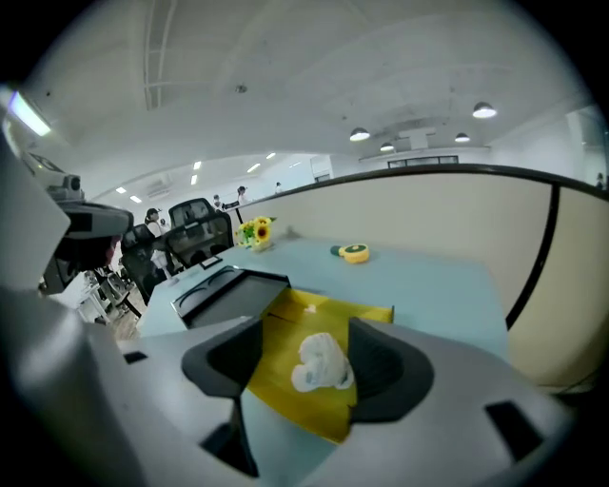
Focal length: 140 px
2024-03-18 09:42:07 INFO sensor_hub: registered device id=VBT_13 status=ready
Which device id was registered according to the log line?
VBT_13

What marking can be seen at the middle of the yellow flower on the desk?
It has a dark round centre surrounded by yellow petals.

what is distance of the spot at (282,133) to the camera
roughly 305.2 centimeters

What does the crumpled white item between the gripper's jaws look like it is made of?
Thin paper, plastic or cloth

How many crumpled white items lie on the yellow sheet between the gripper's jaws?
Just one

